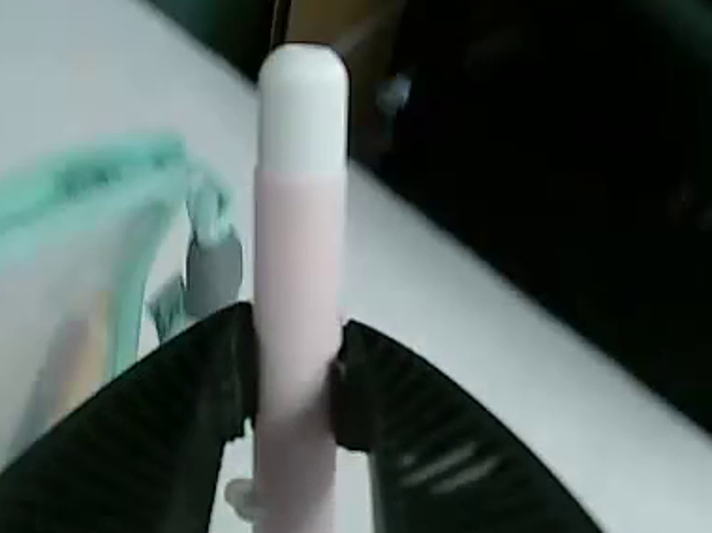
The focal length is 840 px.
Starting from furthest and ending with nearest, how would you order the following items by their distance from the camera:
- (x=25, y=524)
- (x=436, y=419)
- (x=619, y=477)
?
(x=619, y=477)
(x=436, y=419)
(x=25, y=524)

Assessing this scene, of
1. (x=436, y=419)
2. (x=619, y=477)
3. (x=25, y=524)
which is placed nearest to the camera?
(x=25, y=524)

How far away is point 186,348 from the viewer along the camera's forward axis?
0.12 metres

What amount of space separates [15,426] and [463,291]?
0.29 metres

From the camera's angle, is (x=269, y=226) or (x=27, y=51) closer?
(x=269, y=226)

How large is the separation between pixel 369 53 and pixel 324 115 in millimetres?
1769

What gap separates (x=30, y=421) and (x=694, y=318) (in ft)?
1.59

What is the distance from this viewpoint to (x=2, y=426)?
405 mm

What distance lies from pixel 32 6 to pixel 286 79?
1.812 ft

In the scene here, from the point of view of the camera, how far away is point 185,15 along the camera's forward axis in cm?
128.0

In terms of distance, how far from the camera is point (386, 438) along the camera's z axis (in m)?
0.10

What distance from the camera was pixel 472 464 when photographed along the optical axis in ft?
0.33

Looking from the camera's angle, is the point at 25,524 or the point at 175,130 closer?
the point at 25,524

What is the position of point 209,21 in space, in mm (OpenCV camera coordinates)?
(-238, -398, 1342)

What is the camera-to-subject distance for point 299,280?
127mm

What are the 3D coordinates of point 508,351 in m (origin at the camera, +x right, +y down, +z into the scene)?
(0.098, 0.054, 0.554)

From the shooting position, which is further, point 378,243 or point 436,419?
point 378,243

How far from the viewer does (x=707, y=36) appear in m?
0.47

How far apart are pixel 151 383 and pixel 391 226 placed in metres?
0.48

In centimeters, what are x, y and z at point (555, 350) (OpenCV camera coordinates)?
(13.1, 5.4, 56.9)

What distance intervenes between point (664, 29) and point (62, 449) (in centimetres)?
46.8

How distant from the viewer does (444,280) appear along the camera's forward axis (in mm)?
574

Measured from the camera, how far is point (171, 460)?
0.327 ft
